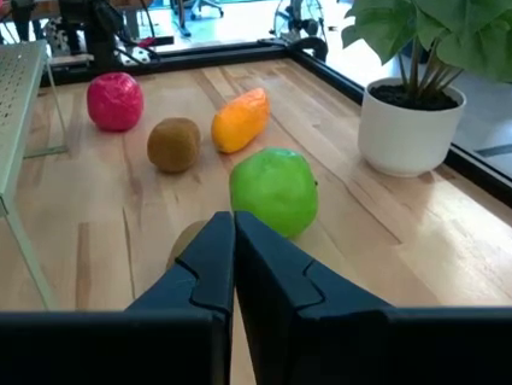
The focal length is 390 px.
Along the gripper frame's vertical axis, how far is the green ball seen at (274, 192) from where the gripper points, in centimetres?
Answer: Go 7.3 cm down.
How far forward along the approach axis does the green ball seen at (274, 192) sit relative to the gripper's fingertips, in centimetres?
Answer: Approx. 18.6 cm.
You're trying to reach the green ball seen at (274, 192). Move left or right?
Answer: Right, no doubt.
